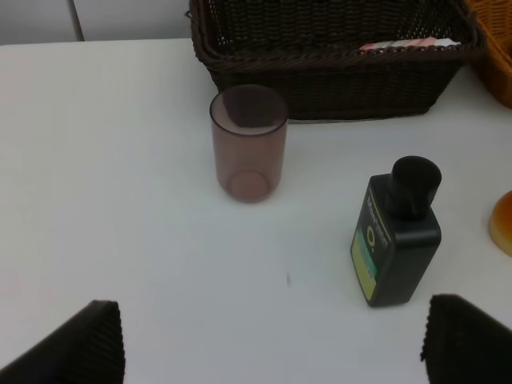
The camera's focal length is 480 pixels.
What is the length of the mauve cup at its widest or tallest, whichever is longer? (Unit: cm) 10.8 centimetres
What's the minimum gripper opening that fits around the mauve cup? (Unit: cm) 6.3 centimetres
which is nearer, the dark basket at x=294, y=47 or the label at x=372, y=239 The label
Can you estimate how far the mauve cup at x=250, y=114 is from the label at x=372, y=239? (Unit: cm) 15.7 centimetres
